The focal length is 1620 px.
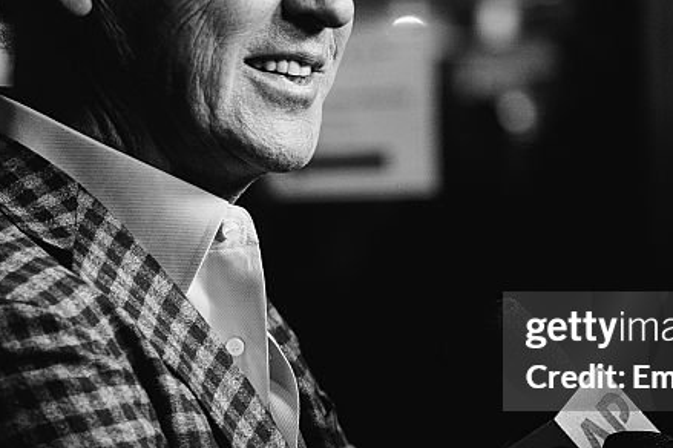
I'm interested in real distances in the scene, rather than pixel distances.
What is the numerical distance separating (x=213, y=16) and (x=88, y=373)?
23 cm

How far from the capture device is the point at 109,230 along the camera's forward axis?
1.01 m

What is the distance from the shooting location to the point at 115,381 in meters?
0.95

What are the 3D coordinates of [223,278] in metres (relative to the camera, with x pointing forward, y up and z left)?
(1.06, -0.04, 0.07)

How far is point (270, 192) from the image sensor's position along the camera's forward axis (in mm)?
1324

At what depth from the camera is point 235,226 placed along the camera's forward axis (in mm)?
1055

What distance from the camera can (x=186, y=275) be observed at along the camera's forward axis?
103cm

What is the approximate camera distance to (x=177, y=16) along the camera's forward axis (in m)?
0.99

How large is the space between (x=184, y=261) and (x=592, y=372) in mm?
353

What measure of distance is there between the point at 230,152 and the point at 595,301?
0.35m

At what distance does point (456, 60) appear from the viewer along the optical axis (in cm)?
197

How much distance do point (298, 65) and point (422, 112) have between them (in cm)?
52

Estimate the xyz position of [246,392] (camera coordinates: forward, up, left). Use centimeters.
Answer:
(101, -10, 6)

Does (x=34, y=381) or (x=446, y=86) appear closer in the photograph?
(x=34, y=381)

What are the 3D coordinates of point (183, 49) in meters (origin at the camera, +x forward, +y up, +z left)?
(0.99, 0.11, 0.09)

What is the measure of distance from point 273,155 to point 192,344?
13cm

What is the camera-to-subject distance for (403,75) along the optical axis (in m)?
1.47

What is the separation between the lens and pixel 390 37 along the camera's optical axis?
4.78 ft

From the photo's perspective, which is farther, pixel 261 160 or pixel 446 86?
pixel 446 86

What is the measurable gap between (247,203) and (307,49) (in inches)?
9.1

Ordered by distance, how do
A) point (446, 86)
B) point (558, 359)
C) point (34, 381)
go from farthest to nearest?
point (446, 86) > point (558, 359) > point (34, 381)

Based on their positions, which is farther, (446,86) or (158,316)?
(446,86)

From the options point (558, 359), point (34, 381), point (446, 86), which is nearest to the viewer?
point (34, 381)
